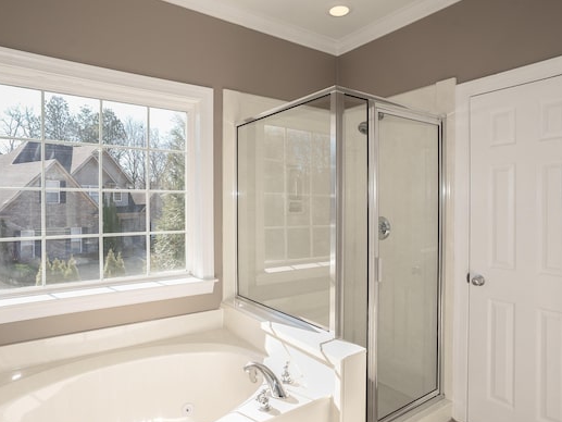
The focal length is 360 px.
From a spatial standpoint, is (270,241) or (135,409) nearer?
(135,409)

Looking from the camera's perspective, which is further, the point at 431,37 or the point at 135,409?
the point at 431,37

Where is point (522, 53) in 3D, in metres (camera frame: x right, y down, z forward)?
(1.27, -0.82, 1.94)

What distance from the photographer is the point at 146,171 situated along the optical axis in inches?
87.2

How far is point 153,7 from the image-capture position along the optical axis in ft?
6.97

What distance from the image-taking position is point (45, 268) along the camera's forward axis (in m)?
1.90

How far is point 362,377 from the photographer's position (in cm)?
162

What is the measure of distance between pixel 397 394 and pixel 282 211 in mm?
1224

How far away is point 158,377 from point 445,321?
1718 millimetres

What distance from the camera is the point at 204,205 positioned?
2.32 m

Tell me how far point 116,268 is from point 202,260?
51cm

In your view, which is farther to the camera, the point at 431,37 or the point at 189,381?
the point at 431,37

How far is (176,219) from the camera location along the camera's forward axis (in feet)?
7.64

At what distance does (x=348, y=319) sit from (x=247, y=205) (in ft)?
3.22

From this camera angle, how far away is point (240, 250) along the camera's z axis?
2449 millimetres

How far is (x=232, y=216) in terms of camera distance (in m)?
2.44

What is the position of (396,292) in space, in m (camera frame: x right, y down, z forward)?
(0.65, 0.46, 2.07)

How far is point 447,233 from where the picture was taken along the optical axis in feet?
7.39

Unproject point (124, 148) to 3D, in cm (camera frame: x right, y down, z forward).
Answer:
(-93, -37, 214)

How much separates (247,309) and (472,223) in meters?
1.44

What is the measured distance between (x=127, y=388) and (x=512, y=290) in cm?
210
